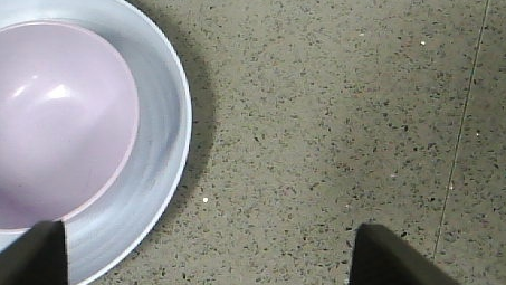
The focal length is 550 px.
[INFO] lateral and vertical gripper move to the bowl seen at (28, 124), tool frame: 0.126 m to the left, 0.067 m down
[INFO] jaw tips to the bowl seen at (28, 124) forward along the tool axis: 0.256 m
